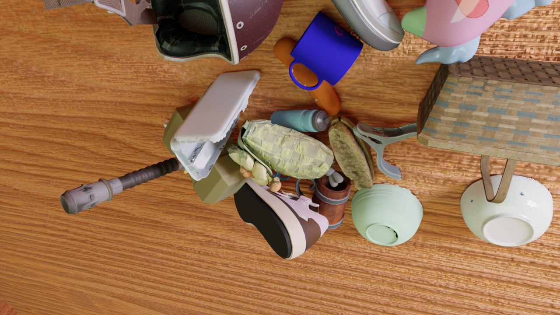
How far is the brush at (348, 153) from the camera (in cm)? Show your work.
Edge pixels: (331, 120), (371, 187)
Real span across the view ≈ 14.9 cm
Apparent span = √((371 - 331)² + (187 - 120)²) = 78 px
Focal length ≈ 400 px
Distance = focal length · real span / apparent span = 400 · 14.9 / 78 = 76.4 cm
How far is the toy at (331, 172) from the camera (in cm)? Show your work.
Edge pixels: (310, 134), (338, 184)
Real span across the view ≈ 11.4 cm
Apparent span = √((338 - 310)² + (184 - 134)²) = 57 px
Distance = focal length · real span / apparent span = 400 · 11.4 / 57 = 80.0 cm
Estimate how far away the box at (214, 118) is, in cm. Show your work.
Edge pixels: (254, 70), (193, 179)
Real span across the view ≈ 22.2 cm
Apparent span = √((254 - 193)² + (179 - 70)²) = 125 px
Distance = focal length · real span / apparent span = 400 · 22.2 / 125 = 71.0 cm
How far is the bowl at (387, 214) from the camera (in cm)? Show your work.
Edge pixels: (351, 213), (423, 213)
Real span across the view ≈ 15.0 cm
Apparent span = 423 - 351 = 72 px
Distance = focal length · real span / apparent span = 400 · 15.0 / 72 = 83.3 cm
